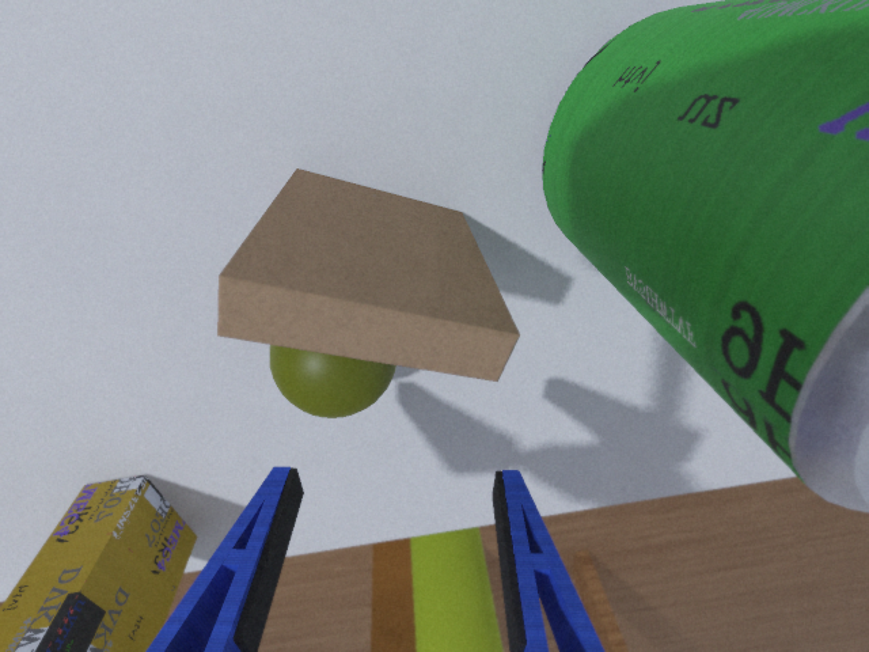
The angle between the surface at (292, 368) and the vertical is 52 deg.
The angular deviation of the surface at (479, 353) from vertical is 90 deg.
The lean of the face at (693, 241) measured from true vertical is 0 deg.
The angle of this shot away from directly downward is 34 deg.
